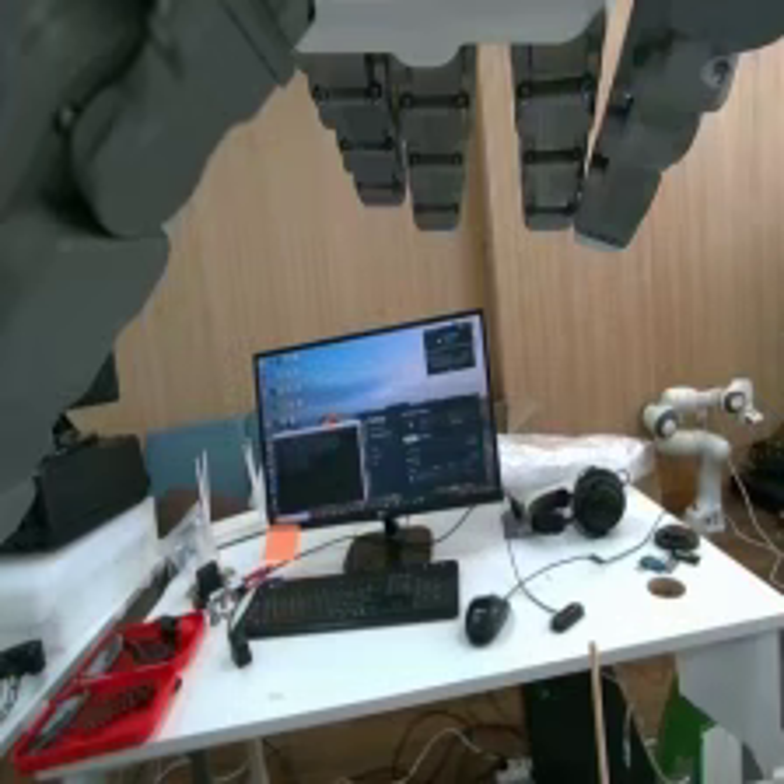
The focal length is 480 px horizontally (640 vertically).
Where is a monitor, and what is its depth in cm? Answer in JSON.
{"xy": [393, 421], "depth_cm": 108.8}
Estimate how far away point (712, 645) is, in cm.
76.0
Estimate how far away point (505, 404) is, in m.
2.427
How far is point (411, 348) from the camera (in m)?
1.083
